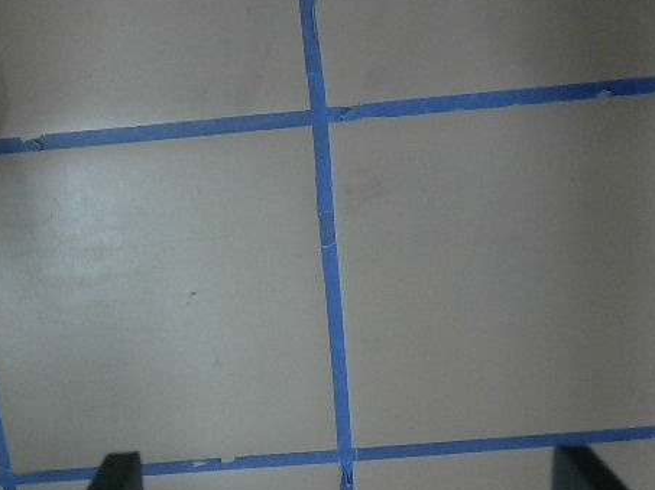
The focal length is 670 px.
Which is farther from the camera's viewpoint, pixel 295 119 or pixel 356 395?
pixel 356 395

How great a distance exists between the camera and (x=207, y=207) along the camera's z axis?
43.1cm

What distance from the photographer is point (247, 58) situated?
0.406 meters

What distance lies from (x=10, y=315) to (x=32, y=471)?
12.0cm

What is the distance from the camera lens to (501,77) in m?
0.414

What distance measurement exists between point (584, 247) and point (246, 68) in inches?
9.68

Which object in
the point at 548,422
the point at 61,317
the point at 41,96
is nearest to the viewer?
the point at 41,96

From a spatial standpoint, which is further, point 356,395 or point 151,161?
point 356,395

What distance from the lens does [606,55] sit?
413 millimetres

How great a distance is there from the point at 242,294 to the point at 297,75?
0.482 feet

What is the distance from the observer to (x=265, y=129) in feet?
1.372

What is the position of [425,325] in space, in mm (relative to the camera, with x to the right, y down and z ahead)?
(66, 54, 457)

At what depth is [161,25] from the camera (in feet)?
1.310

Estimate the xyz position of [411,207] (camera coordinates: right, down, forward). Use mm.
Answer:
(54, -24, 435)

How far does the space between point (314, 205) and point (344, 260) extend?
0.042 m

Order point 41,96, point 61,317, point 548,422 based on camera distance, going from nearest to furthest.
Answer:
1. point 41,96
2. point 61,317
3. point 548,422

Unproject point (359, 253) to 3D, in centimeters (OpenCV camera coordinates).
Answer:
(2.1, 0.6, 44.2)

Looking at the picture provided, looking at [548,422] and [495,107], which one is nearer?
[495,107]

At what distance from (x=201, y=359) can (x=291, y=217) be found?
11.7 cm

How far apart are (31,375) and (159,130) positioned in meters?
0.195

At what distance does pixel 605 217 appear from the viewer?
1.446ft

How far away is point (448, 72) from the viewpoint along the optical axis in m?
0.413

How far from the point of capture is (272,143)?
42.1cm
